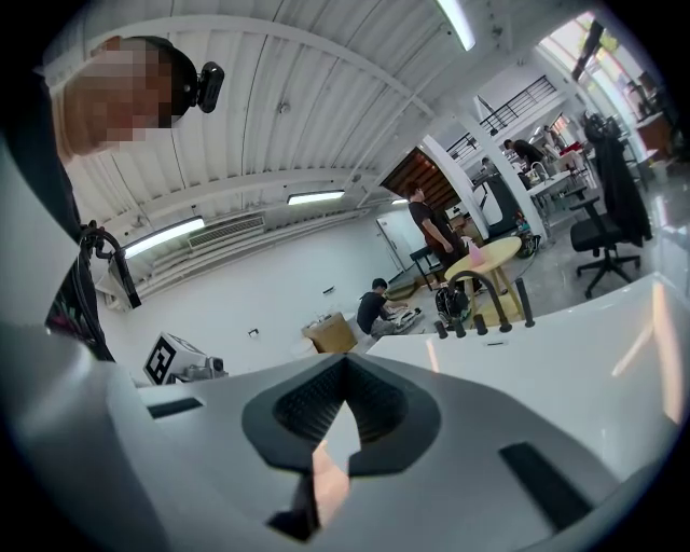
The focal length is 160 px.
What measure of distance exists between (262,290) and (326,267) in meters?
1.484

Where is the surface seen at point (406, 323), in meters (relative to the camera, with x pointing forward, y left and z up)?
(2.057, -0.825, -0.712)

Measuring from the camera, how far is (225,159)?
133.3 centimetres

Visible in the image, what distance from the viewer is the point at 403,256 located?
5.098 meters

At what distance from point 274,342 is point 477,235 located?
420.7 centimetres

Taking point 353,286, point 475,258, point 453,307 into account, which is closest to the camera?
point 475,258

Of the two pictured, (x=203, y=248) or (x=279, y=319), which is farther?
(x=279, y=319)

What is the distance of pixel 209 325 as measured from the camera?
7.334ft

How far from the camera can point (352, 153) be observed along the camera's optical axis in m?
2.396

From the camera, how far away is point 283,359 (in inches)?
104.33

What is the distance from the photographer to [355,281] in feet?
13.101

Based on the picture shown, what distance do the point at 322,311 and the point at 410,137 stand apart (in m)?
3.779

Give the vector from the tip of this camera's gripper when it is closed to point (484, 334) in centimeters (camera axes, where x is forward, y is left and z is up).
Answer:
(41.2, -57.4, -20.7)

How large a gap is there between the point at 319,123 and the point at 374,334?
9.443 ft

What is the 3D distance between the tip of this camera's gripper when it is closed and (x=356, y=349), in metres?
2.610

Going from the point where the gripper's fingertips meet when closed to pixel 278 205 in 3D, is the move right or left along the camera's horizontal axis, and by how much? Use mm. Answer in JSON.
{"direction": "left", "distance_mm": 1101}

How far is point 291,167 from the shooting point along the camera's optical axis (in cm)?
205.3

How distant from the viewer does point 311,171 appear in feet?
7.407

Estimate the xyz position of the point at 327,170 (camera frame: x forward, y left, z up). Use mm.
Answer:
(2445, 309, 1674)

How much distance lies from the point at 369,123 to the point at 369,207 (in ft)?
8.765

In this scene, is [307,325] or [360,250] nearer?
[307,325]

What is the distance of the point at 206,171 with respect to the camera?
51.33 inches

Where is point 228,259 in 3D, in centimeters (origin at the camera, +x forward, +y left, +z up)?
(267.0, 222.0, 22.6)

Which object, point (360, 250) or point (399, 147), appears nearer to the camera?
point (399, 147)

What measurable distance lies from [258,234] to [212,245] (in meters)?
0.800

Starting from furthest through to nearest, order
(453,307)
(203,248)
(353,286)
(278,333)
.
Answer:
1. (353,286)
2. (278,333)
3. (203,248)
4. (453,307)

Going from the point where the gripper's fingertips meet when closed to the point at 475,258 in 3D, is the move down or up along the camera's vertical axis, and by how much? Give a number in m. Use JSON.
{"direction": "up", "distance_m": 0.134}
